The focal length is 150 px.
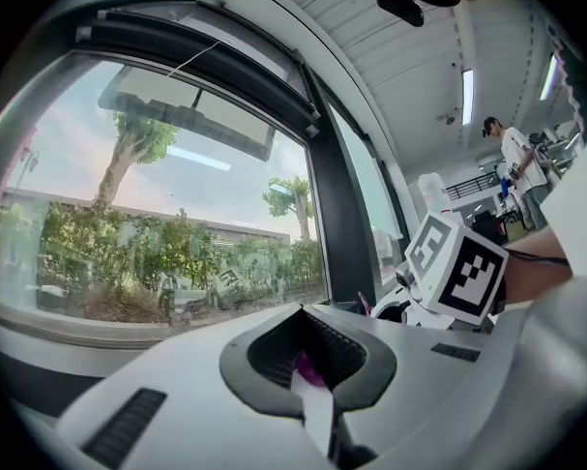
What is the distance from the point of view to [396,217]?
61.73 inches

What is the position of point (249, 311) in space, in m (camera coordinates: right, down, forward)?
(-0.078, 0.136, 0.237)

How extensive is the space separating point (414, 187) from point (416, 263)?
3.02 meters

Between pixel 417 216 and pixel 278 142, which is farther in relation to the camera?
pixel 417 216

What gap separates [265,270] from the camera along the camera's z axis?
28.3 cm

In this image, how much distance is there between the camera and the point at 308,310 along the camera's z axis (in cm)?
9.5

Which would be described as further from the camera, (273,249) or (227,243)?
(273,249)

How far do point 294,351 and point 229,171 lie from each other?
12.53 inches

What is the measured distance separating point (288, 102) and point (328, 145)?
186mm

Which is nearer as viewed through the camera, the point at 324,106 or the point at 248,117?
the point at 248,117

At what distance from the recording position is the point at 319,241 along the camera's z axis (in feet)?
1.34

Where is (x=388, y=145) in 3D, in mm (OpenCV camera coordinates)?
(1692, -1624, 2092)

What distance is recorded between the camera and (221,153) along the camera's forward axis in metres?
0.28

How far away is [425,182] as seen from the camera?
1101 mm

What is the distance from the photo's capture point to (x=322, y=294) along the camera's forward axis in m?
0.36

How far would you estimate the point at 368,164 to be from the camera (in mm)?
1373

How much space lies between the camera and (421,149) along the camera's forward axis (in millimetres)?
2267

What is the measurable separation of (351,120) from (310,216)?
2.12 meters

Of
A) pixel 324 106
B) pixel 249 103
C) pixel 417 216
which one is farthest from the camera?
pixel 417 216

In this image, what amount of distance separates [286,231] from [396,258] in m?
1.31

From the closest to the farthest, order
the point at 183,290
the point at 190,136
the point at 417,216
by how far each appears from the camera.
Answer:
the point at 183,290 < the point at 190,136 < the point at 417,216

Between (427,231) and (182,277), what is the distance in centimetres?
31.0

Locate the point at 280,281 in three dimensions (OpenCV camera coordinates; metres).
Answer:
(-0.027, 0.099, 0.299)
